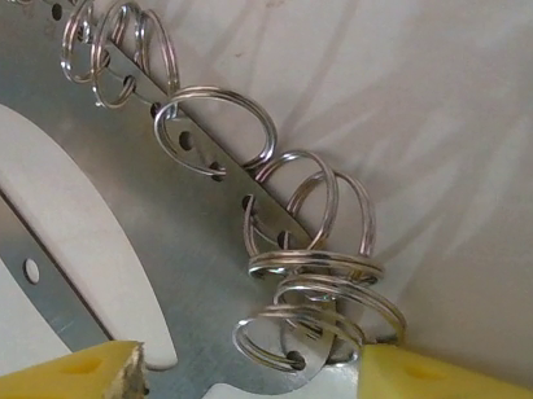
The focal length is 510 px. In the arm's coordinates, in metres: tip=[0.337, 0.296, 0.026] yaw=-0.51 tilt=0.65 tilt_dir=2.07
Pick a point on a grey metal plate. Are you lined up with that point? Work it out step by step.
Grey metal plate: at (179, 216)
Going straight down, the gripper lands at: (282, 343)
Gap right in the image ≈ -0.026 m
Gap up in the image ≈ 0.023 m
Image right, in the arm's axes = (cos(yaw), sin(yaw)) = (cos(-0.51), sin(-0.51)) = (0.873, -0.488)
Image up, in the arm's axes = (-sin(yaw), cos(yaw)) = (0.488, 0.873)
Move = gap right * image right + gap up * image up = -0.026 * (0.873, -0.488) + 0.023 * (0.488, 0.873) = (-0.011, 0.033) m
New position = tip + move = (0.337, 0.296) + (-0.011, 0.033) = (0.326, 0.329) m
Length of the move = sqrt((-0.011)^2 + 0.033^2) = 0.035 m
Lined up (within 0.02 m)? 0.035 >= 0.02, so no
